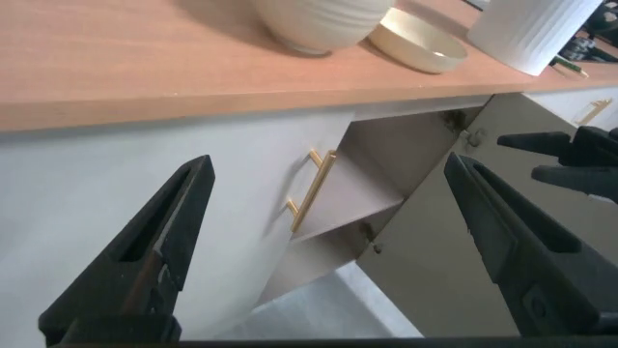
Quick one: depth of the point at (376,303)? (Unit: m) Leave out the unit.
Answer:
1.009
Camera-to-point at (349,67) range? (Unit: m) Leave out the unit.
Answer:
0.323
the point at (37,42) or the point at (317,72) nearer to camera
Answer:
point at (37,42)
